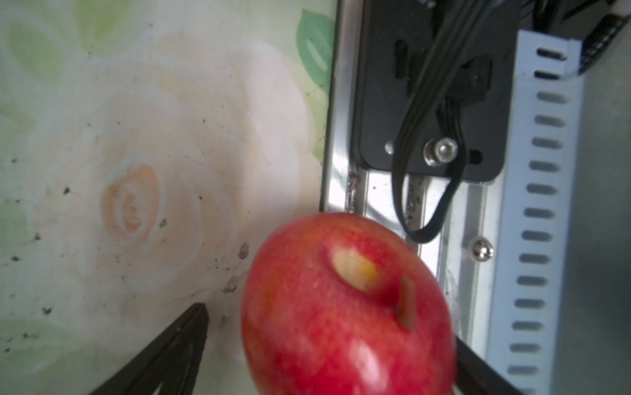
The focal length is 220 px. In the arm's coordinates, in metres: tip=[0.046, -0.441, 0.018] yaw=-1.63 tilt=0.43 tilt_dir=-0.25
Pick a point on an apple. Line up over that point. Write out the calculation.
Apple: pixel (347, 324)
Going straight down, the gripper lands at: (307, 303)
Error right in the image ≈ 0.006 m
Error up in the image ≈ 0.021 m (measured parallel to the ground, though from here the point appears below the landing spot)
Image right, in the arm's axes = (cos(yaw), sin(yaw)) = (cos(-1.63), sin(-1.63)) = (-0.059, -0.998)
Image up, in the arm's axes = (-sin(yaw), cos(yaw)) = (0.998, -0.059)
Move = error right × image right + error up × image up = 0.006 × (-0.059, -0.998) + 0.021 × (0.998, -0.059) = (0.021, -0.007) m
Target = tip + move = (0.046, -0.441) + (0.021, -0.007) = (0.067, -0.448) m
Distance to move = √(0.021² + (-0.007)²) = 0.022 m
Lined up already (within 0.02 m)? 0.022 ≥ 0.02, so no
